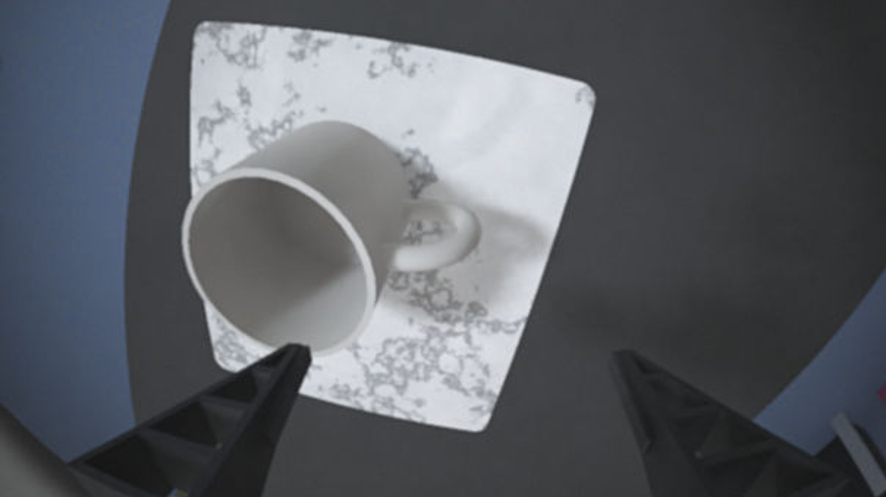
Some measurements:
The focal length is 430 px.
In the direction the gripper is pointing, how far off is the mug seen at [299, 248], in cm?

12.3

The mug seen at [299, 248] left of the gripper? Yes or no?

yes

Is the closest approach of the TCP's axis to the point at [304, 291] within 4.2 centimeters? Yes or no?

no

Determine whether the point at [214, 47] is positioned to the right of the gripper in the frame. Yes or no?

no

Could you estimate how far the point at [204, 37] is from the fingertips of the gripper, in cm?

20.8

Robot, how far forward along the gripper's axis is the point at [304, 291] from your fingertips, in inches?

3.6

